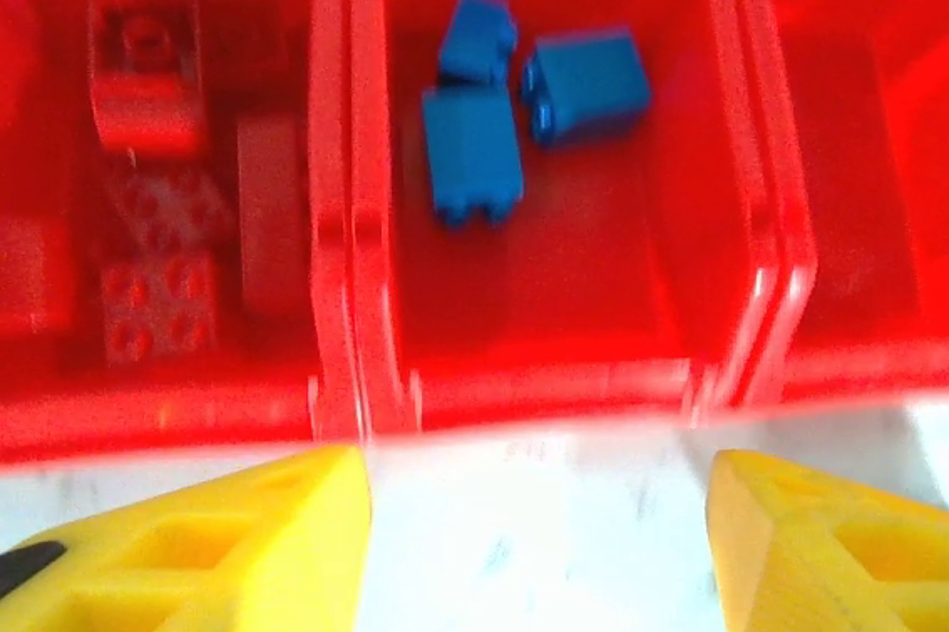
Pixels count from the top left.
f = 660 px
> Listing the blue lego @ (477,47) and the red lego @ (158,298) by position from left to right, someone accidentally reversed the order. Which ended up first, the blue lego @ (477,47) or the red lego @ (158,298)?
The blue lego.
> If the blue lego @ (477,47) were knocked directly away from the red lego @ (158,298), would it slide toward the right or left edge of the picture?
Right.
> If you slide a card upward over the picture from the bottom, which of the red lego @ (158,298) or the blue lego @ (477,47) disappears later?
The blue lego.
